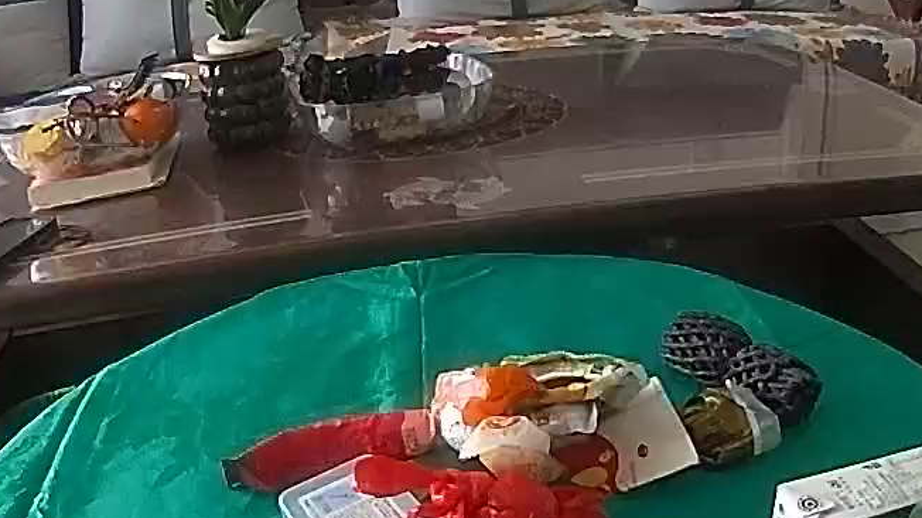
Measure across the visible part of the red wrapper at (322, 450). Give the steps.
Actual size: about 12.0 cm
Edges: (226, 476), (433, 420)
Apparent size = sqrt((433 - 226)^2 + (476 - 420)^2) = 214 px
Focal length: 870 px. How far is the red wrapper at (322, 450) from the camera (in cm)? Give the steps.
Depth = focal length * actual size / apparent size = 870 * 12.0 / 214 = 48.8 cm
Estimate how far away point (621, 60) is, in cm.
123.8
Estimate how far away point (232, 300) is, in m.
0.709
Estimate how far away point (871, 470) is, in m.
0.389
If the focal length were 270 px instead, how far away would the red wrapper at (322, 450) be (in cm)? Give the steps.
Depth = focal length * actual size / apparent size = 270 * 12.0 / 214 = 15.1 cm
